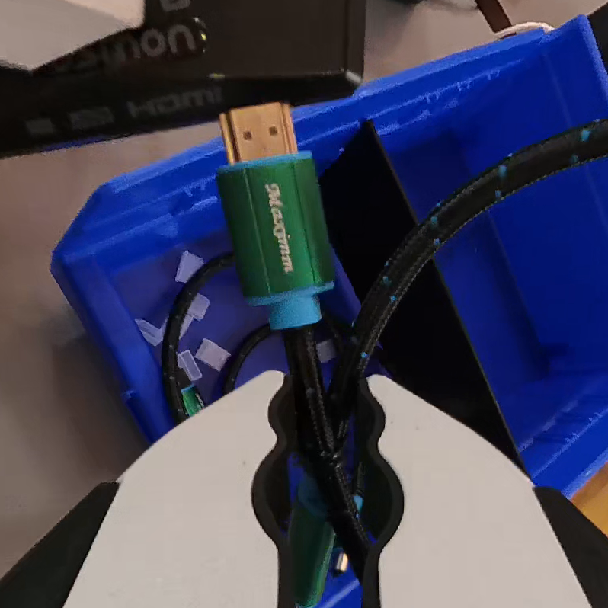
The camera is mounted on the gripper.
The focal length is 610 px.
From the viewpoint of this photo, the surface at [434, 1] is 0.450m away.
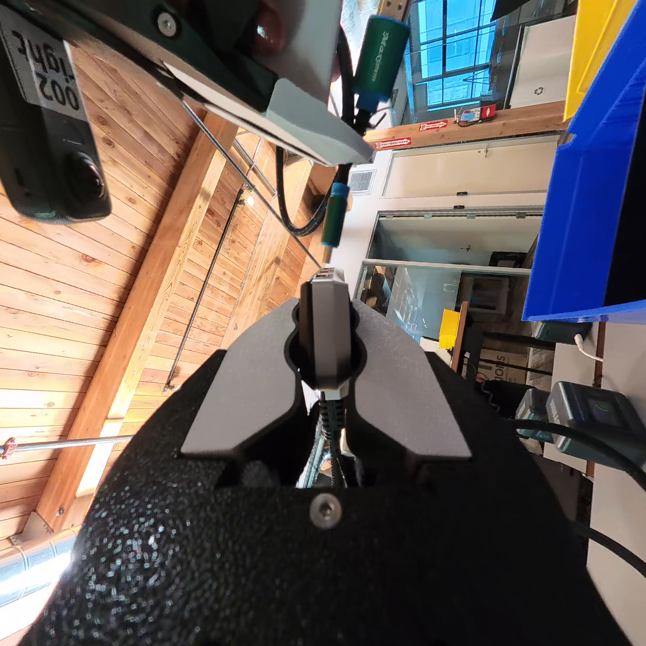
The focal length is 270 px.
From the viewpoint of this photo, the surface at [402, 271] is 4.280m away.
